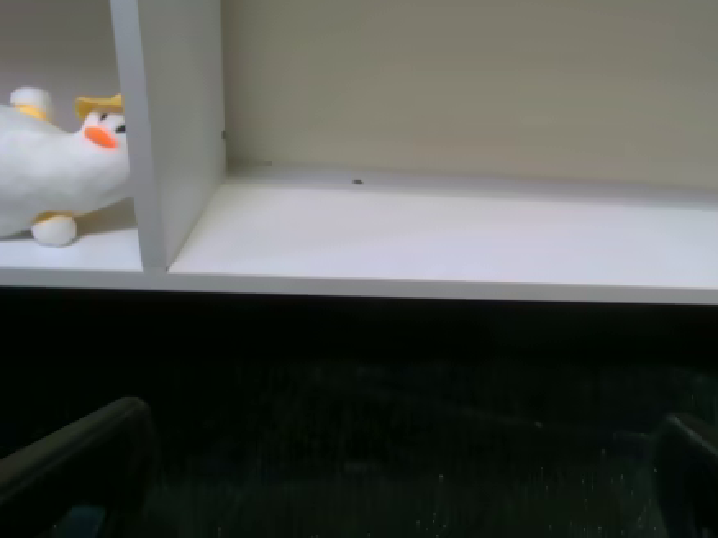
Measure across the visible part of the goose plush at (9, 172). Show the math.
Real size ≈ 8.7 cm
Opposite edges: (4, 236), (17, 91)
Size in the image = √((17 - 4)² + (236 - 91)²) = 146 px
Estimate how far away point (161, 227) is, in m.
0.294
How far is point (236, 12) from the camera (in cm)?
42.4
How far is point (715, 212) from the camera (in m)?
0.476
